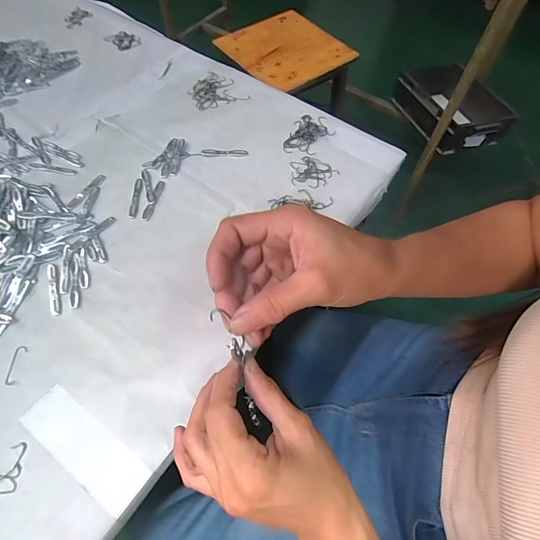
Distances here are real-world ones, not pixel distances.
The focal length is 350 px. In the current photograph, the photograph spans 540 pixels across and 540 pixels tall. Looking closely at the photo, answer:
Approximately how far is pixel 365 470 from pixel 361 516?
6.76 inches

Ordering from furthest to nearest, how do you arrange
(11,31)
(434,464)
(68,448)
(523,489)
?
(11,31) > (68,448) > (434,464) > (523,489)

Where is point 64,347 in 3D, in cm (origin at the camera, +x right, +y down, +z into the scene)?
(-22.6, 8.6, 38.4)

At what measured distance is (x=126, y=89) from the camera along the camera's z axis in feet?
1.967

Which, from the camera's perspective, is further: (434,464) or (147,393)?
(147,393)

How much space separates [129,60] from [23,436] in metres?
0.617

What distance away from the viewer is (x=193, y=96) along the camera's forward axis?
59.6 cm

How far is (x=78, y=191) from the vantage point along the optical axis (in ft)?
1.614

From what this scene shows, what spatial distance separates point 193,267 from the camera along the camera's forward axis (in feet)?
1.448

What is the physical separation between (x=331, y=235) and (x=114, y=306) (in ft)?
1.008

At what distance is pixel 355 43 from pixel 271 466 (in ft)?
9.349

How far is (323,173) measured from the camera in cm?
51.5

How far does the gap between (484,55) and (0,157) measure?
107.0 cm

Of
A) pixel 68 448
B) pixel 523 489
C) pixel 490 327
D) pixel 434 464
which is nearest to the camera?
pixel 523 489

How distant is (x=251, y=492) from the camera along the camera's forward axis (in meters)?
0.188

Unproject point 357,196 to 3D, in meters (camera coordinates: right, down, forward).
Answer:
(0.124, -0.105, 0.496)

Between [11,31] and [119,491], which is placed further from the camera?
[11,31]

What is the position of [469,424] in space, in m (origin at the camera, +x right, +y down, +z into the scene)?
(0.173, 0.134, 0.303)

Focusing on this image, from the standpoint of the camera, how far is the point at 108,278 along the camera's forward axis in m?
0.428

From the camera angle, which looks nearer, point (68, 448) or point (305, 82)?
point (68, 448)

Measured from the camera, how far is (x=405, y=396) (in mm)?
354

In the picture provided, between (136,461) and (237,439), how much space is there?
0.649ft

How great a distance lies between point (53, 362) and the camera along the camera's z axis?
14.84 inches
